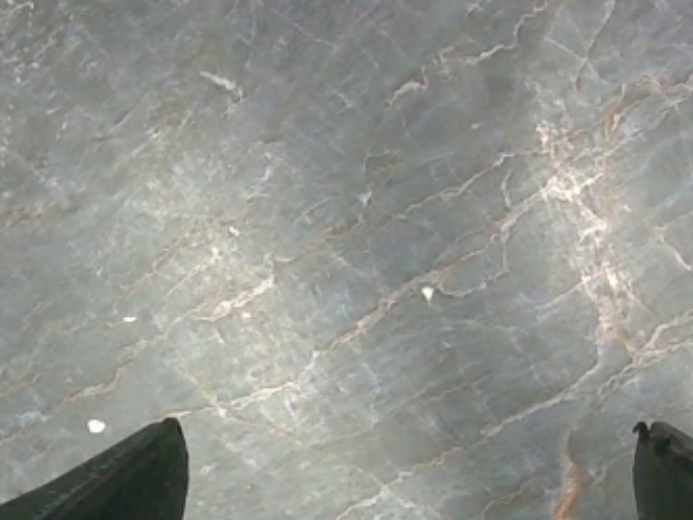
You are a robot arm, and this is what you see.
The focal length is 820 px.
The distance from the camera to the spot at pixel (239,163) is 12.6 inches.
The distance of the spot at pixel (239,163) from the spot at pixel (168,376) is about 3.8 inches.
The picture puts the spot at pixel (168,376) at a depth of 13.7 inches.
From the viewpoint of this photo, the spot at pixel (46,422) is 14.2 inches away.
The distance between the lens and the spot at pixel (255,408) is 13.7 inches.
Relative to the camera, the spot at pixel (180,322) sits at a depth of 13.4 inches.
